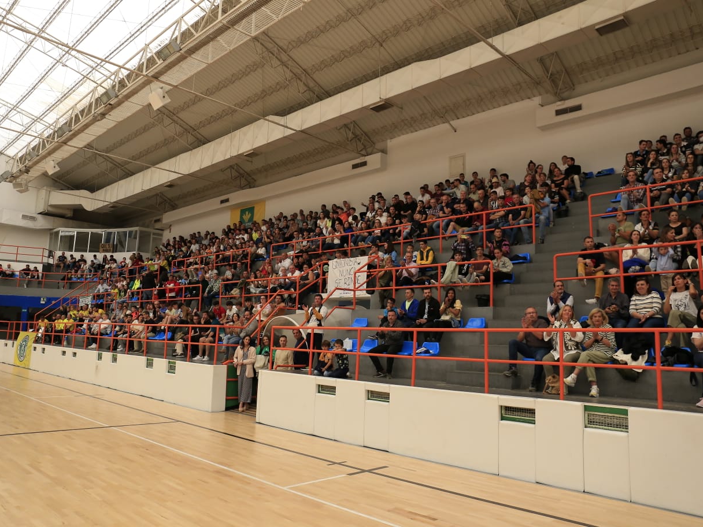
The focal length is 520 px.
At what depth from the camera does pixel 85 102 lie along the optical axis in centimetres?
2124

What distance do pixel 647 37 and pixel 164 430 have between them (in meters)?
12.9

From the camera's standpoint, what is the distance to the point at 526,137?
14.4 m

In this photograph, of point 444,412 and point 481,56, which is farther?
point 481,56

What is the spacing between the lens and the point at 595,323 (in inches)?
268

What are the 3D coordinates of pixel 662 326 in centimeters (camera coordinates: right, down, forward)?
(397, 81, 671)

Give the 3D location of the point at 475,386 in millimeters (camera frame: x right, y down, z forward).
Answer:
(1715, 1709, 7260)

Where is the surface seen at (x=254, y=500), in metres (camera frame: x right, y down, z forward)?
(-0.94, 2.28, 5.03)

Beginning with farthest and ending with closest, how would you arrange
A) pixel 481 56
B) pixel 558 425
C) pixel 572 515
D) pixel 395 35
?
pixel 395 35
pixel 481 56
pixel 558 425
pixel 572 515

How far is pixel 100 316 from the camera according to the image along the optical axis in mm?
18318

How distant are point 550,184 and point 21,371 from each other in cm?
1782

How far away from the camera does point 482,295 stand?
9.56 meters

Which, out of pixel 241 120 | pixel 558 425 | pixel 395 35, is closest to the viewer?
pixel 558 425

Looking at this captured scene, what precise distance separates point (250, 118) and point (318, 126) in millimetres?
4847

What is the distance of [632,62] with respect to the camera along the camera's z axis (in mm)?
12443

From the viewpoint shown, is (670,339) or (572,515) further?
(670,339)

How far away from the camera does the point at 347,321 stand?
37.0ft

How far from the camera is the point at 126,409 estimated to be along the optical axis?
10.5m

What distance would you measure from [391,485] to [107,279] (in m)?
23.3

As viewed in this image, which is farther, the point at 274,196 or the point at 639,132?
the point at 274,196

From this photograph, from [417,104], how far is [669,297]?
10.8 metres

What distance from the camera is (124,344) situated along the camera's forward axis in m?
15.4

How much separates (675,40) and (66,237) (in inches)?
1230
